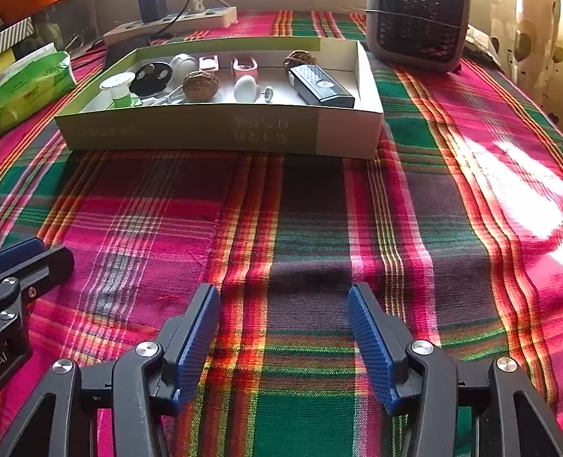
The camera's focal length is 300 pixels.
Judge whether pixel column 432, row 125 lies more than 300 millimetres away from the camera. Yes or no? no
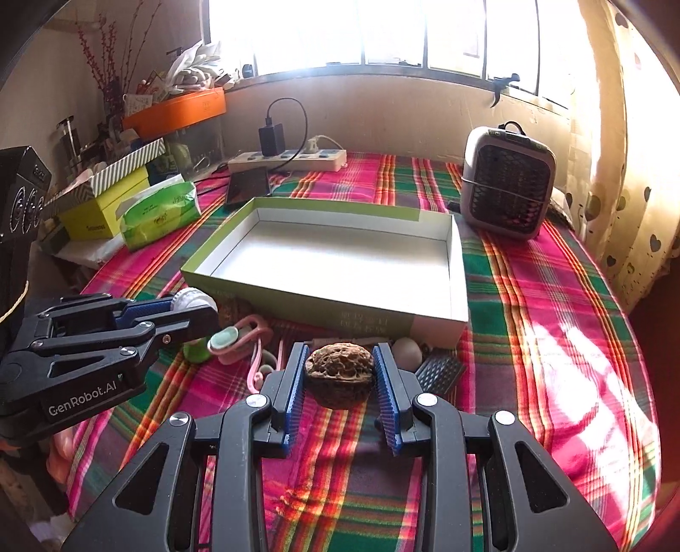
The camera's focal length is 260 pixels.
Judge whether pixel column 174, row 365 lies more than 100 millimetres away from the camera. Yes or no? yes
